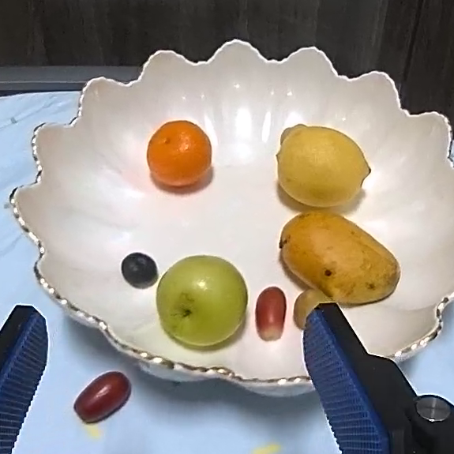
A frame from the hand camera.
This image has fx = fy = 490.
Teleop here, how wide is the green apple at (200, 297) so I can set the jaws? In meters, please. Approx. 0.046 m
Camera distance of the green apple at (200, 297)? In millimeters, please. Approx. 239 mm
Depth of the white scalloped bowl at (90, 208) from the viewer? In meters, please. Approx. 0.325 m
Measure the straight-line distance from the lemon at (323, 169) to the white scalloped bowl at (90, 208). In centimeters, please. Approx. 15.5 cm
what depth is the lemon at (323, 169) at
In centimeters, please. Approx. 30.1 cm
